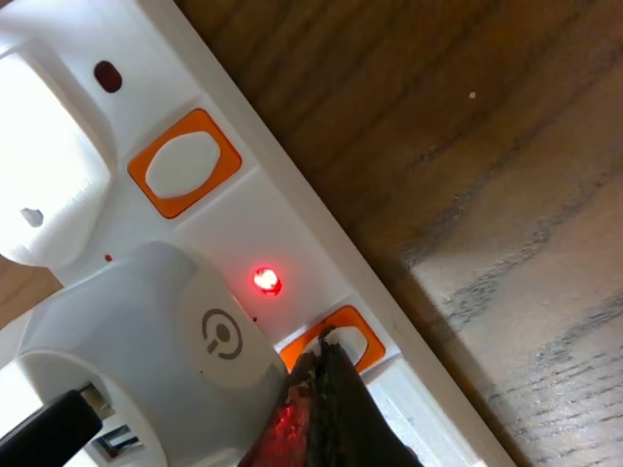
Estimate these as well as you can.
Input: does the surface at (563,180) sit further than 200 mm away from the lens
Output: No.
Input: Guess how far the surface at (121,249) is from the lens.
Output: 99 mm.
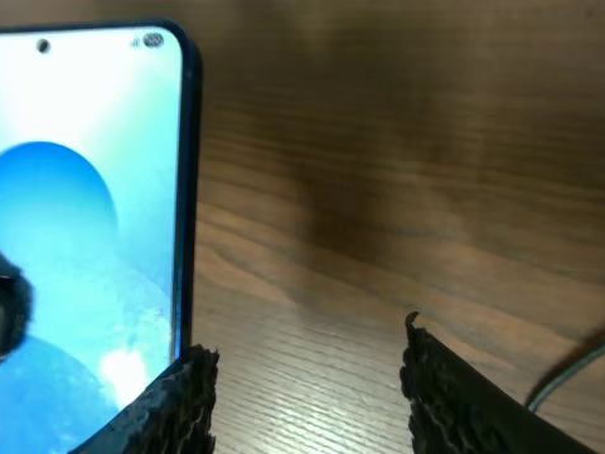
Input: does the surface at (306,353) sit further than 500 mm away from the lens
Output: No.
Input: Guess how far the surface at (405,252) is from the lens.
Output: 211 mm.
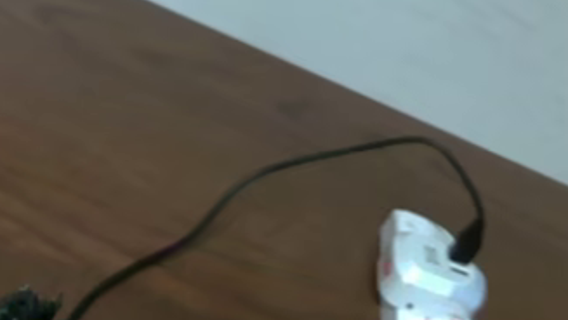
Input: does the surface at (520,119) sit further than 300 mm away from the lens
Output: Yes.
Input: Guess how far the surface at (2,188) is from the lens.
Output: 367 mm.
